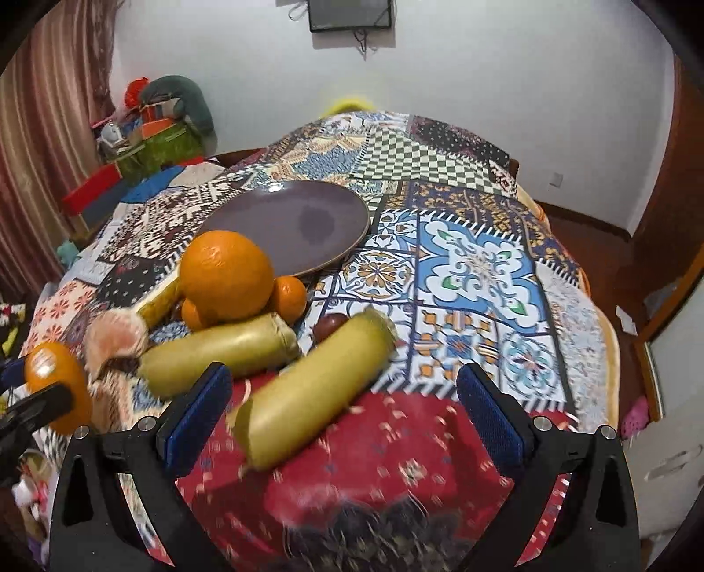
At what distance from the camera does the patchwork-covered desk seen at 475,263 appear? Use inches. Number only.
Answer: 9.2
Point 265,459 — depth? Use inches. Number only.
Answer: 4.3
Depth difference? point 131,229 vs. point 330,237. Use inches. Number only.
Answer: 3.1
